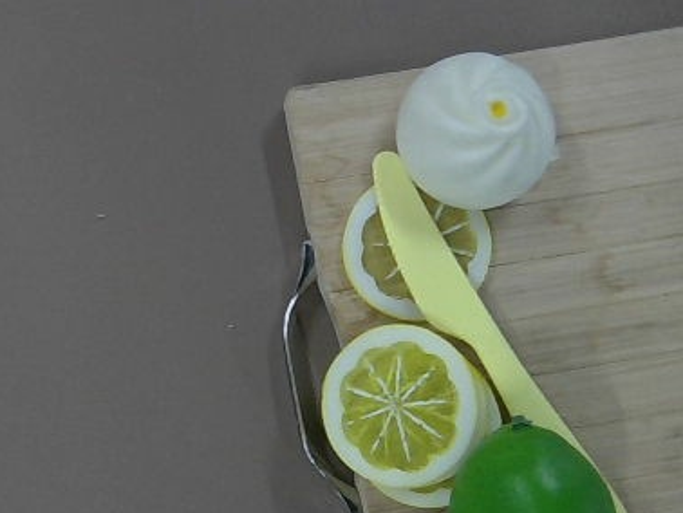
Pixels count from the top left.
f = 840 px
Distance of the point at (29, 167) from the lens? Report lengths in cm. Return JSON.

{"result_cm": 34.5}

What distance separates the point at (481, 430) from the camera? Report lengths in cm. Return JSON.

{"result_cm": 32.3}

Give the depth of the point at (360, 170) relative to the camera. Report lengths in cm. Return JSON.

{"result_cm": 34.6}

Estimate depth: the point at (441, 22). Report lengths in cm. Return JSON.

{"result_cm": 37.6}

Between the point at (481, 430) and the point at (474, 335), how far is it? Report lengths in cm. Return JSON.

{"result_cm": 3.7}

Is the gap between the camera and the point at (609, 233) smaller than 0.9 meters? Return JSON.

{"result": true}

